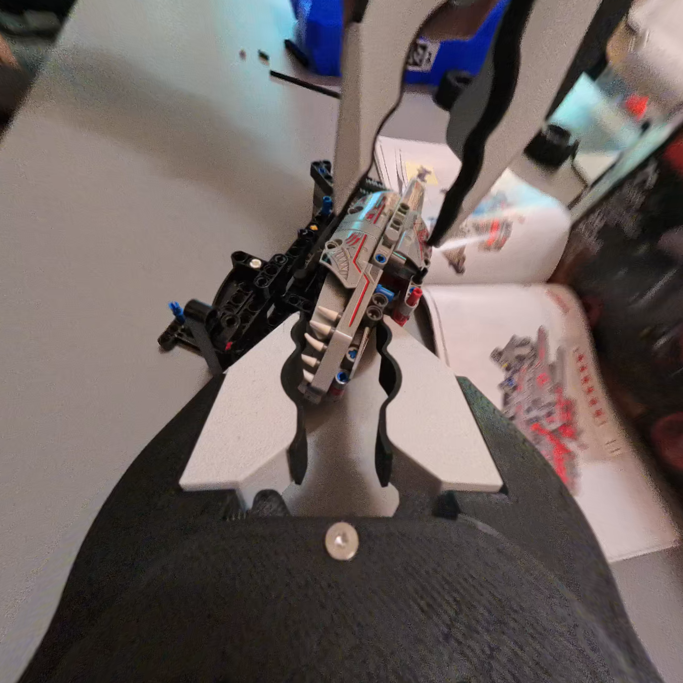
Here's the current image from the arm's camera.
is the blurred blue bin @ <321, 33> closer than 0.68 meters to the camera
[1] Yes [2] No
[1] Yes
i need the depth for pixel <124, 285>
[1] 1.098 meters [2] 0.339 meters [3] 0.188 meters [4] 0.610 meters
[3] 0.188 meters
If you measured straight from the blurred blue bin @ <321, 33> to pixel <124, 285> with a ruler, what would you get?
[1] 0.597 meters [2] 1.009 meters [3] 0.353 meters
[3] 0.353 meters
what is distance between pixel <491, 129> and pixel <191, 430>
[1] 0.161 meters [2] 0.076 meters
[1] 0.161 meters
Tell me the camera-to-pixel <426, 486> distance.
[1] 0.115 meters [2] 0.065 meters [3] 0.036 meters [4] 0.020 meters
[2] 0.065 meters
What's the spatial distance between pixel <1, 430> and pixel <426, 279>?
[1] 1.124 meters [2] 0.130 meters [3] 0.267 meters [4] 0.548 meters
[3] 0.267 meters
